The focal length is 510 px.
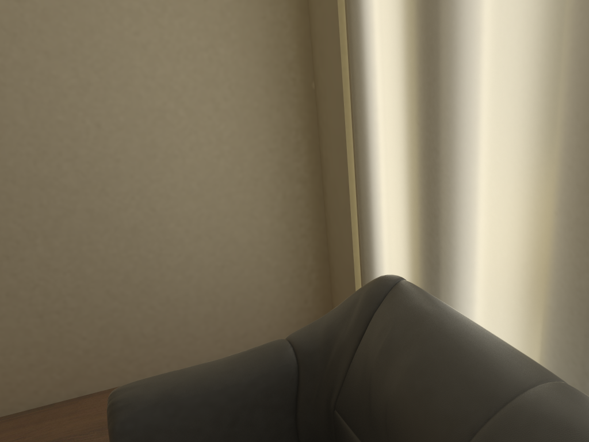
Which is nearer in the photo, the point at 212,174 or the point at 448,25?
the point at 448,25

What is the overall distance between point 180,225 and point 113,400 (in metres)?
1.10

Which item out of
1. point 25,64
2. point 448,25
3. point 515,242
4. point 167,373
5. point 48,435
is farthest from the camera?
point 48,435

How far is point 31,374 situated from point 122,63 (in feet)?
4.89

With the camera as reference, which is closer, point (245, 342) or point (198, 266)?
point (198, 266)

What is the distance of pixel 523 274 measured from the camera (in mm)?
1204

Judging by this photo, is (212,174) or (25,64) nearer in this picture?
(25,64)

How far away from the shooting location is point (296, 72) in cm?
236

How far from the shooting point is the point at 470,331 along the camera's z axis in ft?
3.59

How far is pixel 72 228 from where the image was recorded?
2256mm

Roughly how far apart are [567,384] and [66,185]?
78.9 inches

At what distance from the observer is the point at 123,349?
2490 millimetres

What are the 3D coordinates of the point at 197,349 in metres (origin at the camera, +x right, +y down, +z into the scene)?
(-0.50, 0.65, 2.61)

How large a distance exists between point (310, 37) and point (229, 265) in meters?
1.15

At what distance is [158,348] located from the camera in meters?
2.54

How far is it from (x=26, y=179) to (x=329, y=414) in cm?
159

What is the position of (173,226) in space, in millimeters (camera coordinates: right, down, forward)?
(-567, 26, 2389)

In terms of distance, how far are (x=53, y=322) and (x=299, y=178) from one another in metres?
1.33

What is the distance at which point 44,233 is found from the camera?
223 centimetres

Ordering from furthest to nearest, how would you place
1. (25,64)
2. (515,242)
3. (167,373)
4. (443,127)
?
(25,64)
(167,373)
(443,127)
(515,242)

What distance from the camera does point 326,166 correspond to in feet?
8.03

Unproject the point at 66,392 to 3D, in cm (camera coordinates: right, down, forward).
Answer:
(-110, 83, 247)

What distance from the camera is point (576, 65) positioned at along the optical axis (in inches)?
37.5
